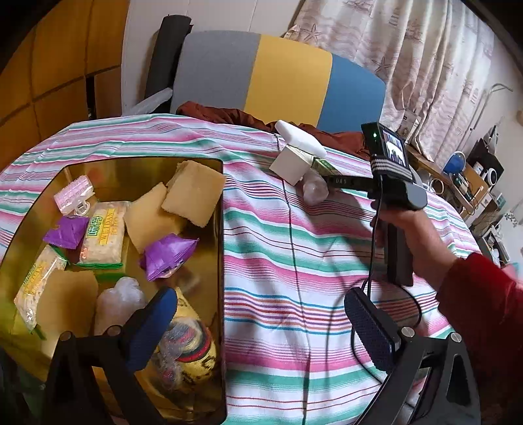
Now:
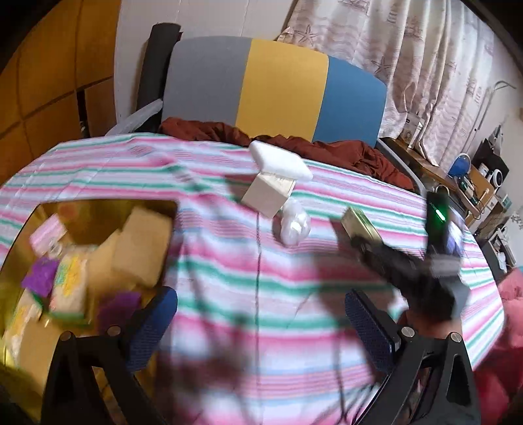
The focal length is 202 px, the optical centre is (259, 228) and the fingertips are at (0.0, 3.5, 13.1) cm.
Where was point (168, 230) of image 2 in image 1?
[221, 179]
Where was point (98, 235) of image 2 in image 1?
[129, 195]
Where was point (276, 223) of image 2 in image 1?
[298, 188]
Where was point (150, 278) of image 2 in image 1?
[201, 221]
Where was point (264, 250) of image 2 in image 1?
[292, 207]
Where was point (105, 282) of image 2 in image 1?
[148, 230]
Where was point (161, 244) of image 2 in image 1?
[217, 190]
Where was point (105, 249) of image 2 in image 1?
[148, 199]
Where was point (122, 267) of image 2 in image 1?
[173, 211]
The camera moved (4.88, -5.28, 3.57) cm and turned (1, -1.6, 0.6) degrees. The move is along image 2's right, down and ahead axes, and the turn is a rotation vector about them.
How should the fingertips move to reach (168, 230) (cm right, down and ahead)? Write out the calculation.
Match in image 1: (221, 179)
Lens distortion: too large to triangulate
Depth ≈ 16.7 cm
Right of the camera ≈ -8.2 cm
Down from the camera ≈ 0.1 cm
Offset = (right, down, depth) - fingertips = (-8.2, 0.1, 16.7) - (0.0, 3.5, 13.1) = (-8.2, -3.4, 3.6) cm
Is that point where the fingertips would close? no
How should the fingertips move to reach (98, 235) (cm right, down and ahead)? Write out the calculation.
Match in image 1: (129, 195)
Lens distortion: too large to triangulate
Depth ≈ 21.6 cm
Right of the camera ≈ -22.7 cm
Down from the camera ≈ 0.9 cm
Offset = (right, down, depth) - fingertips = (-22.7, 0.9, 21.6) - (0.0, 3.5, 13.1) = (-22.7, -2.6, 8.5) cm
Is that point where the fingertips would close? no
